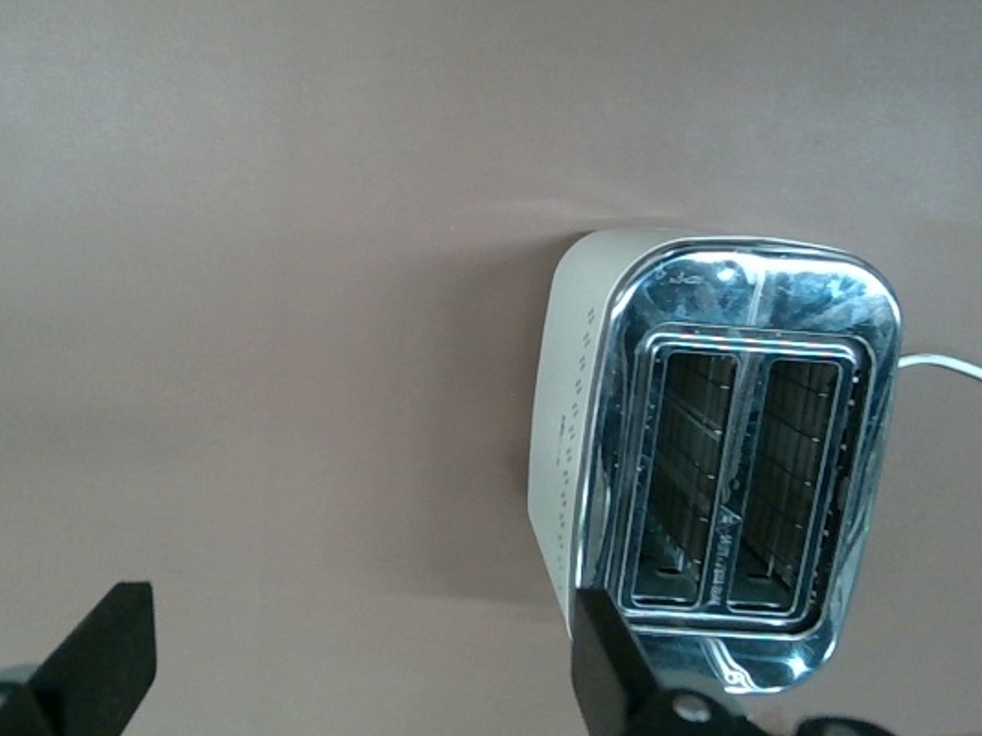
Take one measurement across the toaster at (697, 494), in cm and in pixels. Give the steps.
Real size ≈ 23.3 cm
Edge pixels: (670, 671), (737, 238)
Size in the image = √((737 − 670)² + (671 − 238)²) = 438 px
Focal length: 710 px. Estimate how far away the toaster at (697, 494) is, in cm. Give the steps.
Depth = focal length × real size ÷ size in the image = 710 × 23.3 ÷ 438 = 37.8 cm
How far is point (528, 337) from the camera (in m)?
0.534
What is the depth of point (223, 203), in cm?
51.6
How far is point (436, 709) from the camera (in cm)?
59.7
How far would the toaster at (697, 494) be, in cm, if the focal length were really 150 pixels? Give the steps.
Depth = focal length × real size ÷ size in the image = 150 × 23.3 ÷ 438 = 8.0 cm
